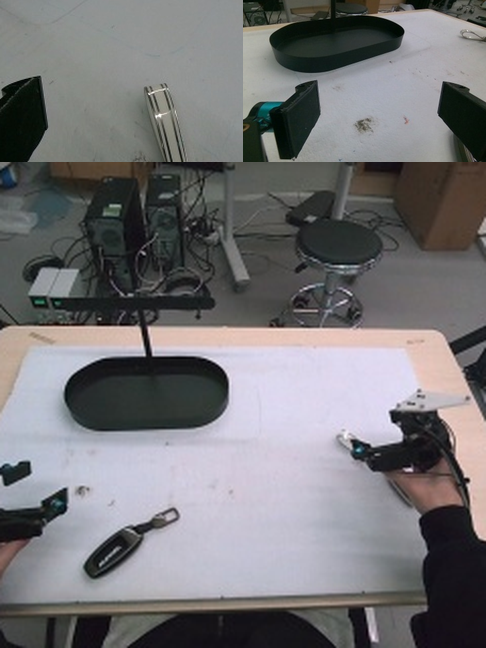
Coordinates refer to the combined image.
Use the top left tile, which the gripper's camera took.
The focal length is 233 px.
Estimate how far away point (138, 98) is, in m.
0.196
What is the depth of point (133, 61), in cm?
22.0
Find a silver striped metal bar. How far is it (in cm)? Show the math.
Position in the image: (166, 128)
Endpoints: (158, 149), (182, 142)
Apparent size = √((182 - 158)² + (149 - 142)²) = 25 px
Real size ≈ 1.8 cm
Distance = focal length · real size / apparent size = 233 · 1.8 / 25 = 16.8 cm
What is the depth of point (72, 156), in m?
0.168
